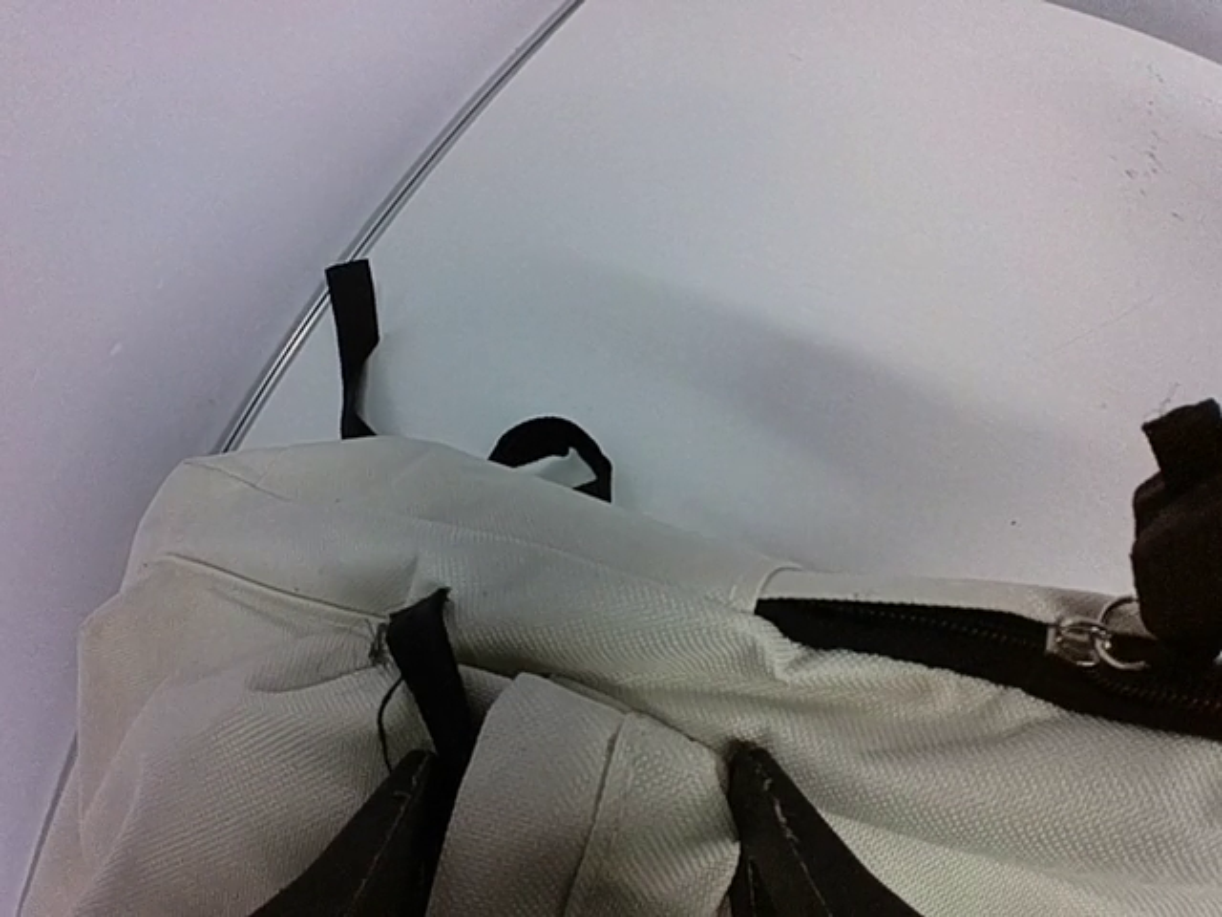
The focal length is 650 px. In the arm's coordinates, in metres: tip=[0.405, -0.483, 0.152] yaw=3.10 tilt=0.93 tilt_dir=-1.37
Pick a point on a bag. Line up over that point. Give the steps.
Bag: pixel (646, 717)
Where the gripper would land: (596, 775)
Offset right in the picture ≈ 0.007 m
Offset up in the picture ≈ 0.009 m
Picture right, in the arm's axes = (cos(yaw), sin(yaw)) = (cos(3.10), sin(3.10)) = (-0.999, 0.042)
Picture up, in the arm's axes = (-sin(yaw), cos(yaw)) = (-0.042, -0.999)
Move = offset right × picture right + offset up × picture up = 0.007 × (-0.999, 0.042) + 0.009 × (-0.042, -0.999) = (-0.007, -0.009) m
Target = tip + move = (0.405, -0.483) + (-0.007, -0.009) = (0.398, -0.492) m
Distance to move = √((-0.007)² + (-0.009)²) = 0.011 m
Lined up already (within 0.02 m)? 0.011 < 0.02, so yes
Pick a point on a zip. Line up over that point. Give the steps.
Zip: pixel (1075, 663)
Where the gripper would land: (596, 775)
Offset right in the picture ≈ 0.078 m
Offset up in the picture ≈ 0.009 m
Picture right, in the arm's axes = (cos(yaw), sin(yaw)) = (cos(3.10), sin(3.10)) = (-0.999, 0.042)
Picture up, in the arm's axes = (-sin(yaw), cos(yaw)) = (-0.042, -0.999)
Move = offset right × picture right + offset up × picture up = 0.078 × (-0.999, 0.042) + 0.009 × (-0.042, -0.999) = (-0.078, -0.006) m
Target = tip + move = (0.405, -0.483) + (-0.078, -0.006) = (0.327, -0.489) m
Distance to move = √((-0.078)² + (-0.006)²) = 0.078 m
Lined up already (within 0.02 m)? 0.078 ≥ 0.02, so no
